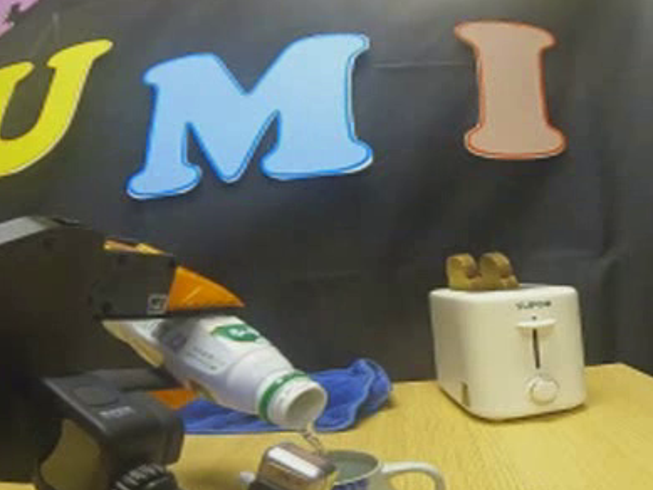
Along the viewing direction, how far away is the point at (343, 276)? 74.1 centimeters.
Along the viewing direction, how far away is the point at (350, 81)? 76.5 centimeters.
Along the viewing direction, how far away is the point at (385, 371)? 73.4 centimeters.
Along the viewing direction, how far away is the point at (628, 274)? 69.2 centimeters.
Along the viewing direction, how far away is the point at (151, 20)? 85.0 centimeters.
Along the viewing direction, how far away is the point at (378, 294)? 73.7 centimeters.
